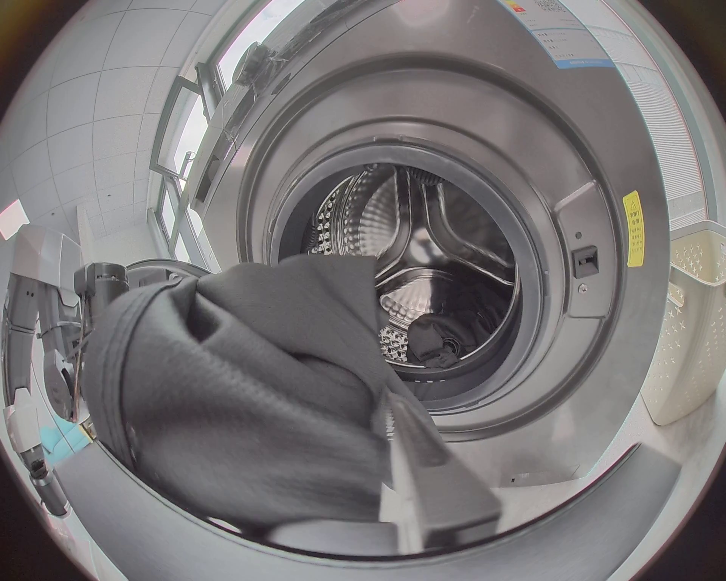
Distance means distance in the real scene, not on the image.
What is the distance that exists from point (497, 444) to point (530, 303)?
21.8 cm

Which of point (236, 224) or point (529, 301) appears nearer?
point (529, 301)

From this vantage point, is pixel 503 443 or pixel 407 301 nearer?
pixel 503 443

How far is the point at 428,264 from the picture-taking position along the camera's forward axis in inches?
17.55

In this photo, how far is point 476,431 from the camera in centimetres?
20.6

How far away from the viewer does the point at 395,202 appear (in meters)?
0.42

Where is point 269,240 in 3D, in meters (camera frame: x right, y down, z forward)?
(-0.122, -0.065, 0.236)

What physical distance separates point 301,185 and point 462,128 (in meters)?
0.15

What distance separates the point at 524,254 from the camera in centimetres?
11.9

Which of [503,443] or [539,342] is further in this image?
[503,443]

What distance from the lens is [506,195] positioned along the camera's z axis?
0.11 m

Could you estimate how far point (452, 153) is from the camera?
0.12 m

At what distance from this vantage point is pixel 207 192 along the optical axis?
0.26m

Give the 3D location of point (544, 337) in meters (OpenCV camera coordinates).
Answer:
(0.156, 0.040, 0.131)

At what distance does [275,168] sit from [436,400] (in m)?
0.34

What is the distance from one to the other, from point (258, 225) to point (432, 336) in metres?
0.30

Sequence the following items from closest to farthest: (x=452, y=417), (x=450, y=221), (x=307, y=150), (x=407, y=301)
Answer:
1. (x=307, y=150)
2. (x=452, y=417)
3. (x=450, y=221)
4. (x=407, y=301)

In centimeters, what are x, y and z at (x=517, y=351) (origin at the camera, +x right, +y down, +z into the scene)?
(14.0, 5.6, 14.7)

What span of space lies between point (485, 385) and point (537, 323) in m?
0.09

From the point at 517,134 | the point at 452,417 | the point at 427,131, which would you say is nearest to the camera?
the point at 517,134

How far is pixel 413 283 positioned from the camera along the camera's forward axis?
49.2 centimetres

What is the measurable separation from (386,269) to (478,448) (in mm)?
418

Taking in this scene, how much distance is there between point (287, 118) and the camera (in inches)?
5.99
